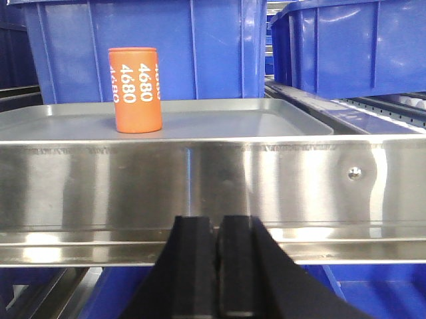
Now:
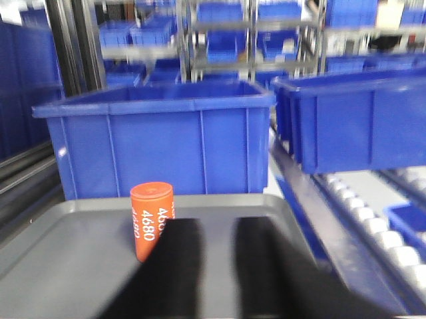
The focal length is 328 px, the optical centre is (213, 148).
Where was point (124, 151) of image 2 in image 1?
[106, 47]
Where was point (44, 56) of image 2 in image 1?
out of view
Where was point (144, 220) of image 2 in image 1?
[123, 78]
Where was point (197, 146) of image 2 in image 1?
[187, 43]
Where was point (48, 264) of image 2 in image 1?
[15, 135]
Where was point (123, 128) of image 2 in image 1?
[105, 19]
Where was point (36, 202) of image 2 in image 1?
hidden
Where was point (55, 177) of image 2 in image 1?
[35, 98]
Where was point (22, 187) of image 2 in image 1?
out of view
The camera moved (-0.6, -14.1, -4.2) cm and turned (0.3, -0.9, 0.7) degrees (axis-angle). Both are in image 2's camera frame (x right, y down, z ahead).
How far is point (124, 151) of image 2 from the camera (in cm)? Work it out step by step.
In image 1: (106, 47)
Lens distortion: small
Without the rotation = (106, 47) rotated by (-0.3, 0.9, -0.7) degrees = (111, 51)
Disparity in y = 51 − 151 = -100 px
Pixels from centre = 51 − 148 = -97 px
Depth = (focal length × move down − pixels from centre × move ahead) ÷ disparity = (328 × (-14.1) − (-97) × (-4.2)) ÷ (-100) = (-4624.8 − 407.4) ÷ (-100) = -5032.2 ÷ (-100) = 50.3 cm
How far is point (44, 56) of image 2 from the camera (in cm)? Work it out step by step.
In image 1: out of view, so can't triangulate
Depth by eye ≈ 93.3 cm
